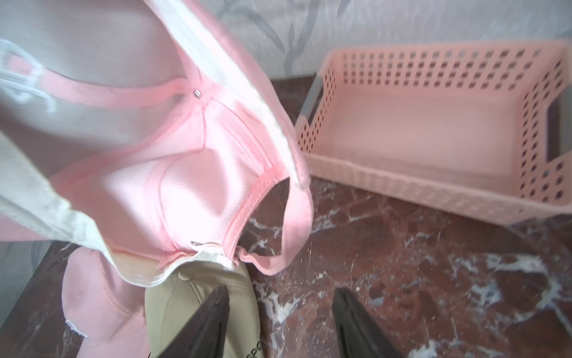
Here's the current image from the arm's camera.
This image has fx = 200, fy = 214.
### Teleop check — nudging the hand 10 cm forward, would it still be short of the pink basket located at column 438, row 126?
Yes

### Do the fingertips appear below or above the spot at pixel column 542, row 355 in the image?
Above

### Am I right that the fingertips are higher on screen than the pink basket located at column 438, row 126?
No

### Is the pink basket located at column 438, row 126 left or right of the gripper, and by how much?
Right 0.250 m

